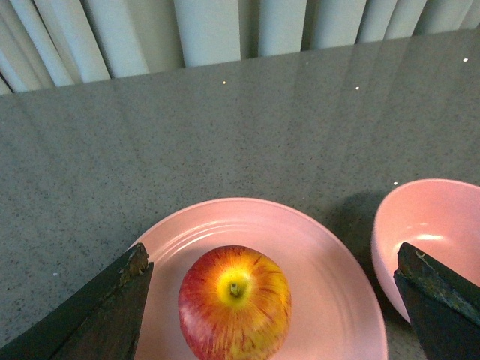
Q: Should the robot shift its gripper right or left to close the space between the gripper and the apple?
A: Left
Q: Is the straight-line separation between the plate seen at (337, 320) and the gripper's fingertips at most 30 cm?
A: Yes
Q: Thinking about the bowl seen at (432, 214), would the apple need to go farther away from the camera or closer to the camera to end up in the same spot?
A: Farther
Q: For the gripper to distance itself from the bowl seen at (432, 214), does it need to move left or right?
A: Left
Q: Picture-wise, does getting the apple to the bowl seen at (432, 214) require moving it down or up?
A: Up
